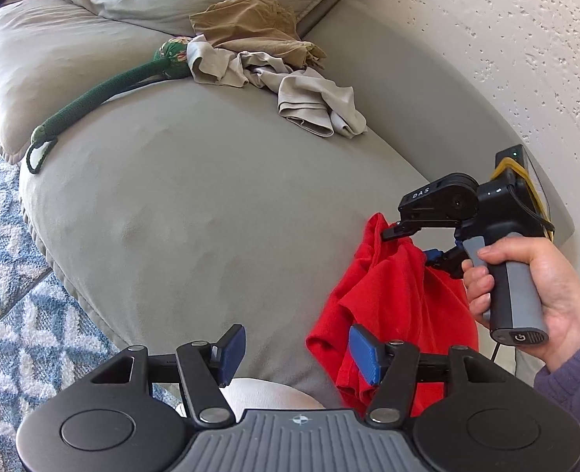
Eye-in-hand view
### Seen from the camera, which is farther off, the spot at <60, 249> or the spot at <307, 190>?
spot at <307, 190>

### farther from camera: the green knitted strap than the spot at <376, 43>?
nope

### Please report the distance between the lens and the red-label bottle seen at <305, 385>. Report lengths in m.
not found

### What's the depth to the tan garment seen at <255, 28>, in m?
0.492

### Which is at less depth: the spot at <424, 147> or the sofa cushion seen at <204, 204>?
sofa cushion seen at <204, 204>

